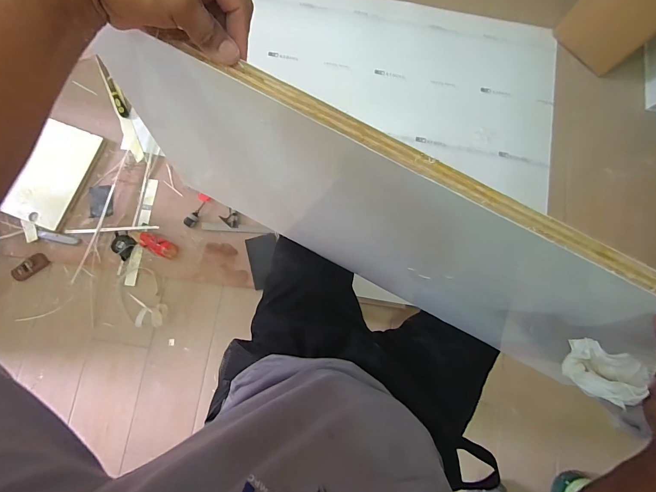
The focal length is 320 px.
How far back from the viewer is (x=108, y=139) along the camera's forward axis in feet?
3.83

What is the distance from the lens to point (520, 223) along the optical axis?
266mm

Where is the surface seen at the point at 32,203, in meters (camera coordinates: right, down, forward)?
(-1.047, -0.152, 1.116)

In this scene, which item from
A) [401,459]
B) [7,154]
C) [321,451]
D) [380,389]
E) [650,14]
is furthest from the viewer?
[650,14]

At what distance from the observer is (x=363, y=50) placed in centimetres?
129.7

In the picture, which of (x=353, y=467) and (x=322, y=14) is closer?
(x=353, y=467)

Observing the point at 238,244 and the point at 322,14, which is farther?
the point at 322,14

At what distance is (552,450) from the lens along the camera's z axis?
1.08 meters

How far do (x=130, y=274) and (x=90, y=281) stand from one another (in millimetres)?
138

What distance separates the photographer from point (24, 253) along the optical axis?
1.11m

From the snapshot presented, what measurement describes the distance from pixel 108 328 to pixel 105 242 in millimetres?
301

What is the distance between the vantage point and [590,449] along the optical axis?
1.00 metres

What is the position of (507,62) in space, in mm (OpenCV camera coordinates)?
(737, -757, 1320)

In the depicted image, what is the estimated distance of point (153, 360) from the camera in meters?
1.09

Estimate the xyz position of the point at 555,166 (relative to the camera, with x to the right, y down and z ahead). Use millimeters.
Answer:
(927, -325, 1315)

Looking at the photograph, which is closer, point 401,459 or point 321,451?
point 321,451

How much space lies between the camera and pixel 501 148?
52.18 inches

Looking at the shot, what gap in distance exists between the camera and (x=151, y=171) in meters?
1.17

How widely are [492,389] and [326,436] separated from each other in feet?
3.85

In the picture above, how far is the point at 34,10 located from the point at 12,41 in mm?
24

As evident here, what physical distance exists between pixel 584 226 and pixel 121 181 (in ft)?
5.65

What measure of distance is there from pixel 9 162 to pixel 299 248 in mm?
426

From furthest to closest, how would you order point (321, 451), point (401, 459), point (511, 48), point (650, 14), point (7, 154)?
point (511, 48)
point (650, 14)
point (401, 459)
point (321, 451)
point (7, 154)
